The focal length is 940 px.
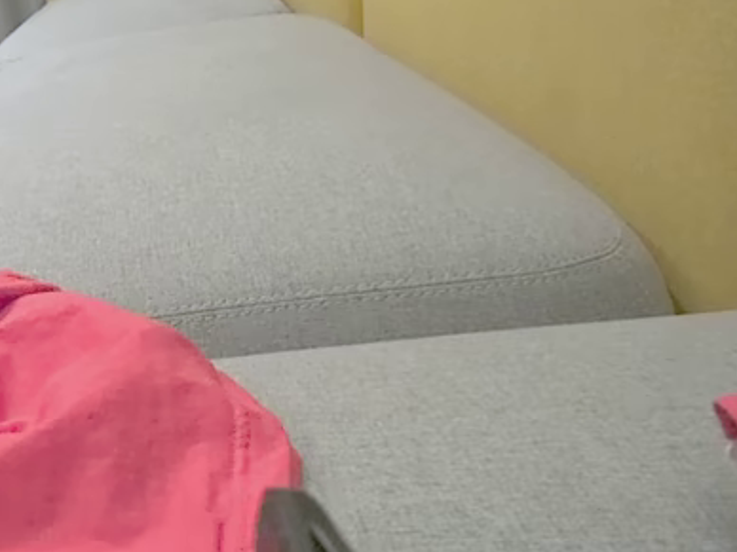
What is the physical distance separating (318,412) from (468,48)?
0.75m

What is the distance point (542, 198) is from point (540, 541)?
1.349ft

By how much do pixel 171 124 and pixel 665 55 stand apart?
1.167 feet

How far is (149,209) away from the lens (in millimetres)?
626

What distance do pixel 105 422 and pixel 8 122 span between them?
2.472ft

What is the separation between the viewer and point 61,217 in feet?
2.04

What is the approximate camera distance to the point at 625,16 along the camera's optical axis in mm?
715

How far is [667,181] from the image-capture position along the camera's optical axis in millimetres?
659

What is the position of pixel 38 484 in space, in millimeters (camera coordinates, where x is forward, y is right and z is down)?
(250, -89, 57)

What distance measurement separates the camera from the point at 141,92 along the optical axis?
37.87 inches

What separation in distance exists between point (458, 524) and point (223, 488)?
0.06 meters

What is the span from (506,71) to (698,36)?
12.11 inches

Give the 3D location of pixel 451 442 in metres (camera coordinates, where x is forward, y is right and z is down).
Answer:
(0.307, 0.025, 0.052)

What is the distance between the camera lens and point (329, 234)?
59.2cm

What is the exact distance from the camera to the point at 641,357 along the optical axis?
37.3 cm

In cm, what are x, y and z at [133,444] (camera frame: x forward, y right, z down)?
(26.7, -6.5, 4.8)

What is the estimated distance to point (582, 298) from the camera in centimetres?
58.6

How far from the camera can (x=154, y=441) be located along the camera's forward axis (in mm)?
271
